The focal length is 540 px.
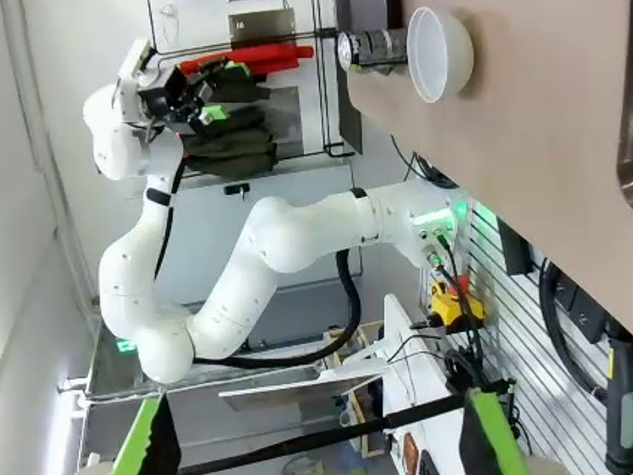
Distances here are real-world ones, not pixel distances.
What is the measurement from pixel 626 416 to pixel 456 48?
45.6 cm

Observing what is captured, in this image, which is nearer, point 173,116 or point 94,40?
point 173,116

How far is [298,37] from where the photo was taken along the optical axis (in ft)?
14.440

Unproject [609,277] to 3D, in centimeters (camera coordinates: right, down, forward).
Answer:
(24.7, 3.2, 41.0)

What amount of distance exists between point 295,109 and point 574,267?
455.9 centimetres

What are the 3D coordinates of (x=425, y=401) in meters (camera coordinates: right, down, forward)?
(0.252, 0.377, 1.192)

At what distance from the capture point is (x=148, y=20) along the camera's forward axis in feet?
12.916

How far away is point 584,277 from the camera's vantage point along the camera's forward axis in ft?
1.456

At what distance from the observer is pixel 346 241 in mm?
1007

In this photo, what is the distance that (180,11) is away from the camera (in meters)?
3.990

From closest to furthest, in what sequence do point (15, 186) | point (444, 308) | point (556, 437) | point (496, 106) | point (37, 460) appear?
point (496, 106) < point (556, 437) < point (444, 308) < point (37, 460) < point (15, 186)

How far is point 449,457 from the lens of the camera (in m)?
1.115

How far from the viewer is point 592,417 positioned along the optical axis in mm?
662

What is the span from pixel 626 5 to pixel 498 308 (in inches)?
26.48

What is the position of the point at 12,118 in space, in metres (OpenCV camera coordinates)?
(-2.193, -0.880, 3.432)

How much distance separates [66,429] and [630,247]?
3.599 meters

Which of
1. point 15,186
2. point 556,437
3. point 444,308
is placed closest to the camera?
point 556,437

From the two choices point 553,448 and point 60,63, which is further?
point 60,63

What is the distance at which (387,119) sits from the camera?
2.957 feet

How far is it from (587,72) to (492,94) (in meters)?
0.169

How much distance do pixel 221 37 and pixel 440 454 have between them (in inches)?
149.65

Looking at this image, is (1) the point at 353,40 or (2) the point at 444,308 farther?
(2) the point at 444,308

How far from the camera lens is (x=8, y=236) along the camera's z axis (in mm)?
3068
